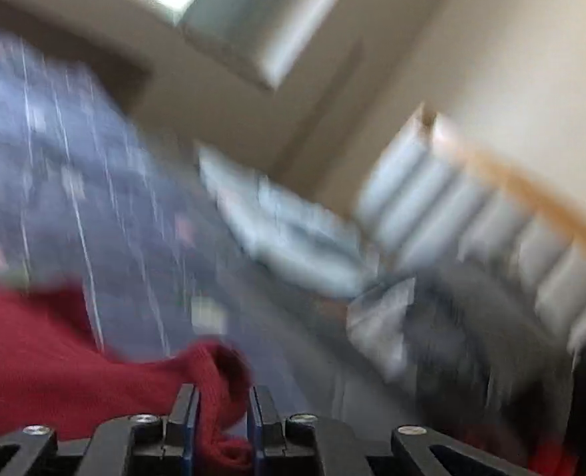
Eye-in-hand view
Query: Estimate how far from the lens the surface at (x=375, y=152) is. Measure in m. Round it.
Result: 2.3
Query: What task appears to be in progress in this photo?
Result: The gripper appears to be handling a red cloth on a blue patterned surface.
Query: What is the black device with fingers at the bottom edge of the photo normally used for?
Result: Grasping and holding objects
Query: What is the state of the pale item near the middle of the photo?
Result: The pale item appears crumpled.
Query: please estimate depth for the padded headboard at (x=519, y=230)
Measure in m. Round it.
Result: 1.5
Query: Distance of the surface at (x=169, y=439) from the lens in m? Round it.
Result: 0.1
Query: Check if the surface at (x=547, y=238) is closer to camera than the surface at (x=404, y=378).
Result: No.
